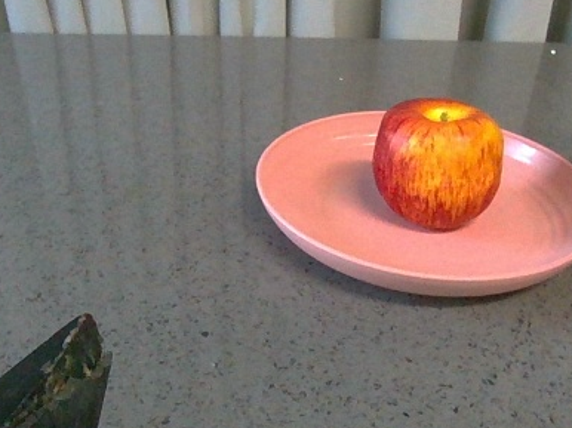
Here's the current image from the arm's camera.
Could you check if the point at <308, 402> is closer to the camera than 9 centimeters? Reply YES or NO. NO
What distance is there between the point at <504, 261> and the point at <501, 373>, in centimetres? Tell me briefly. 8.0 centimeters or so.
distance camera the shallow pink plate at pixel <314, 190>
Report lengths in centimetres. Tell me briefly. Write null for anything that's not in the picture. I'd say 37.0 centimeters.
